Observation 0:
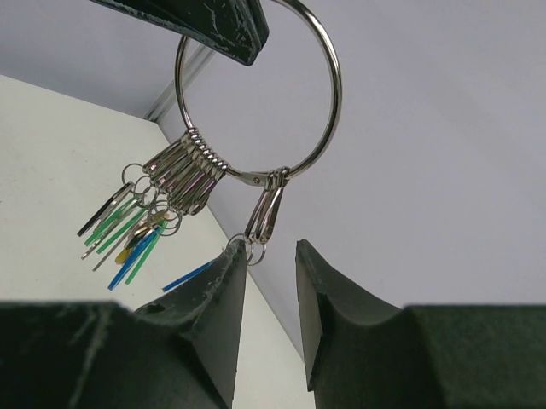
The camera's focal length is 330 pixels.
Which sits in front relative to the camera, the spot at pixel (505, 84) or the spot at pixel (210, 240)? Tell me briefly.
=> Pretty sure it's the spot at pixel (505, 84).
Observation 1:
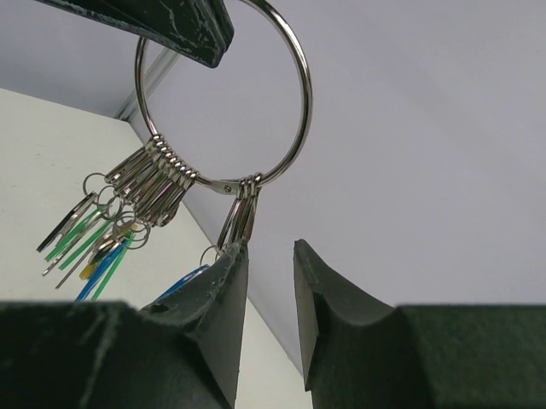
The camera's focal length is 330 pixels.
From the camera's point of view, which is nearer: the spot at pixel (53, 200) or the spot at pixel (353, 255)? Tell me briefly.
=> The spot at pixel (53, 200), I think.
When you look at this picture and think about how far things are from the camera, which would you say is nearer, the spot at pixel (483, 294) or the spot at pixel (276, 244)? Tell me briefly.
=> The spot at pixel (483, 294) is nearer the lens.
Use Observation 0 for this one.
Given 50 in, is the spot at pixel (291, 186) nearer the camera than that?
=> yes
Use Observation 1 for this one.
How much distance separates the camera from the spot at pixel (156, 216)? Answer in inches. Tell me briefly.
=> Depth: 6 in.
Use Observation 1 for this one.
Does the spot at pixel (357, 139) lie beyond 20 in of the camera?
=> yes
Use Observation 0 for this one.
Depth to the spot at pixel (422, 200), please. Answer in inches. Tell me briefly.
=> About 24 in.
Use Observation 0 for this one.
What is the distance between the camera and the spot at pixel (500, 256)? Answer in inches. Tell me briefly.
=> Roughly 22 in from the viewpoint.
